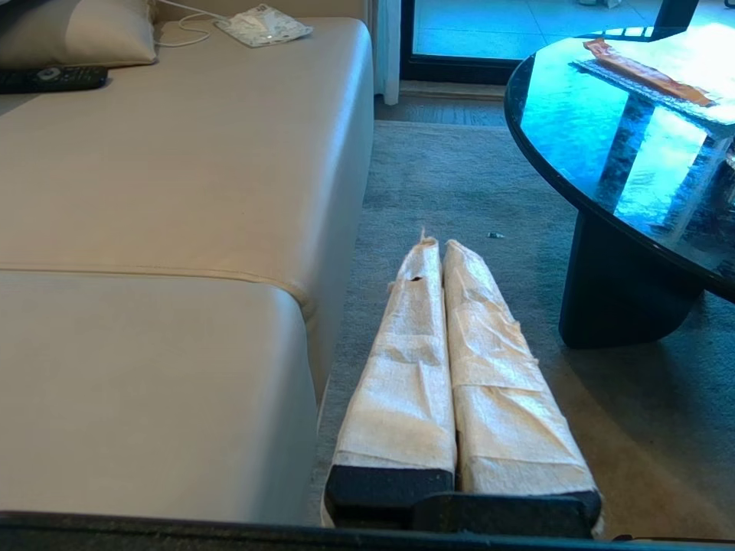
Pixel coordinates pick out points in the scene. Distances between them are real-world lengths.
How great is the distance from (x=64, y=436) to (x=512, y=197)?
46.47 inches

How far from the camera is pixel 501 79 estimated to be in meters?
1.858

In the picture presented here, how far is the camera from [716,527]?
689mm

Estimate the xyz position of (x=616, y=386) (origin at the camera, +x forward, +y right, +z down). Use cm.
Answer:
(86.9, 45.2, 20.3)

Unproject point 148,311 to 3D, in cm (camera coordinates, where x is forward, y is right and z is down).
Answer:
(44.2, -19.2, 3.2)

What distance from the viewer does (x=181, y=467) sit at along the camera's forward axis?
33.6 centimetres

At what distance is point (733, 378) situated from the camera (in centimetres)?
87.7

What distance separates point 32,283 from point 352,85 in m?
0.555

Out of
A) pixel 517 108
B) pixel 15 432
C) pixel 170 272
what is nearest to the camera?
pixel 15 432

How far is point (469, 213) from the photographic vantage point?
1259 mm

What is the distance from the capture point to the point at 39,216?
0.556m

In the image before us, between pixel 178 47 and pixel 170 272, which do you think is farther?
pixel 178 47

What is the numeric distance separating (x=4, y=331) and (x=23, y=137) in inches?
14.75

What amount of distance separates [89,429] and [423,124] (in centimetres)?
145.3

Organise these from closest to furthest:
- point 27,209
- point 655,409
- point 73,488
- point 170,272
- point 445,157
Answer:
point 73,488, point 170,272, point 27,209, point 655,409, point 445,157

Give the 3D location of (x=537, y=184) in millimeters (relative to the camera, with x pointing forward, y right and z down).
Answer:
(1353, 472, -251)

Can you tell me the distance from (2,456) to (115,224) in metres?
0.268

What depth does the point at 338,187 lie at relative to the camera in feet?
2.113

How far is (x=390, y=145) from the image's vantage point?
1520 mm

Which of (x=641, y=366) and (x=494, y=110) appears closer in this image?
(x=641, y=366)

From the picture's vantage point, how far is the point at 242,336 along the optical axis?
1.387ft

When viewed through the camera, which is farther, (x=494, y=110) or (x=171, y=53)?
(x=494, y=110)

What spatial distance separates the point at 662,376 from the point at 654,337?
0.083m
